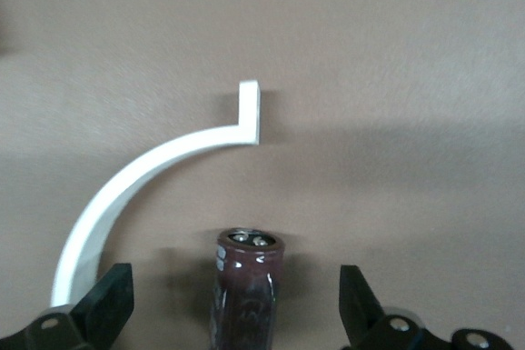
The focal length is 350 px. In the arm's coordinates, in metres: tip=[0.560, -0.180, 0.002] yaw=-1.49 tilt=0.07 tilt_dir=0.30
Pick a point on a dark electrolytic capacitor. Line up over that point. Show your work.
Dark electrolytic capacitor: pixel (248, 294)
Going straight down, the gripper lands at: (236, 284)
Error right in the picture ≈ 0.006 m
Error up in the picture ≈ 0.004 m
Picture right, in the arm's axes = (cos(yaw), sin(yaw)) = (cos(-1.49), sin(-1.49)) = (0.081, -0.997)
Picture up, in the arm's axes = (-sin(yaw), cos(yaw)) = (0.997, 0.081)
Move = error right × picture right + error up × picture up = 0.006 × (0.081, -0.997) + 0.004 × (0.997, 0.081) = (0.004, -0.006) m
Goal = tip + move = (0.560, -0.180) + (0.004, -0.006) = (0.564, -0.186) m
Length of the move = √(0.004² + (-0.006)²) = 0.007 m
Lined up already (within 0.02 m)? 0.007 < 0.02, so yes
